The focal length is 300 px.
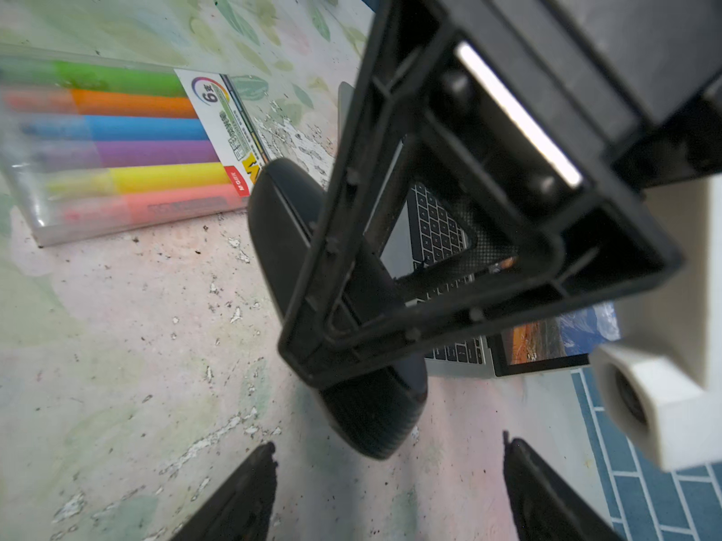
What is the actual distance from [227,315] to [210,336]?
0.016 metres

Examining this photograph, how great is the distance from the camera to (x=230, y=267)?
22.2 centimetres

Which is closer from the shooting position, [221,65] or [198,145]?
[198,145]

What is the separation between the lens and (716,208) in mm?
57

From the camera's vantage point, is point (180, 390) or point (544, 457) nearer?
point (180, 390)

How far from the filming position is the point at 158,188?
19.9 cm

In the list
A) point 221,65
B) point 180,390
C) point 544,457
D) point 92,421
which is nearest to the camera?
point 92,421

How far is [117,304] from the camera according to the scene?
178 mm

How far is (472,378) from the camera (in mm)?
340

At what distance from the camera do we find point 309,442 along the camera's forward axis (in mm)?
212

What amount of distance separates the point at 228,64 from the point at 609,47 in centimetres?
31.7

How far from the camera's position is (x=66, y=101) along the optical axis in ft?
0.615

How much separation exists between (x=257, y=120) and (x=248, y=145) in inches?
2.06

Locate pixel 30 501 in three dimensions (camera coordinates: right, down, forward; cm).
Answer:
(-14.0, 9.1, 13.7)

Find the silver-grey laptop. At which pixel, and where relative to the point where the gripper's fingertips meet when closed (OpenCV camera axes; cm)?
(550, 341), offset (19.7, 1.8, 21.8)

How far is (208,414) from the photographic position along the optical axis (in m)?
0.184

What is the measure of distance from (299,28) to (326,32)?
0.047 m

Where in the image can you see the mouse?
[285,235]

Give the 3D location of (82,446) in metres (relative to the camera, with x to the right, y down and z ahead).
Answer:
(-0.131, 0.078, 0.151)
